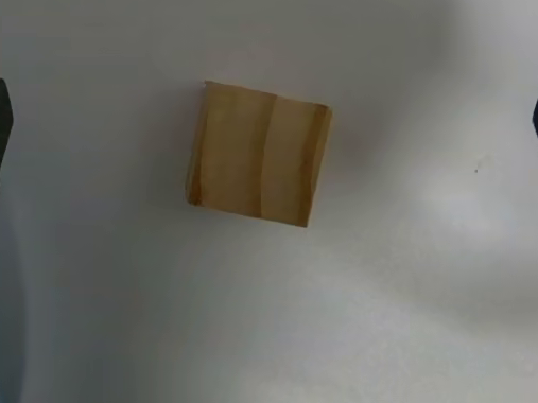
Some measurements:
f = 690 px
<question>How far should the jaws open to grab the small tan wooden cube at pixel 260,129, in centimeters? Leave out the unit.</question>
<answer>2.5</answer>
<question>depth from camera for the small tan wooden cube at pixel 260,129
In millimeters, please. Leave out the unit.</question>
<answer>136</answer>
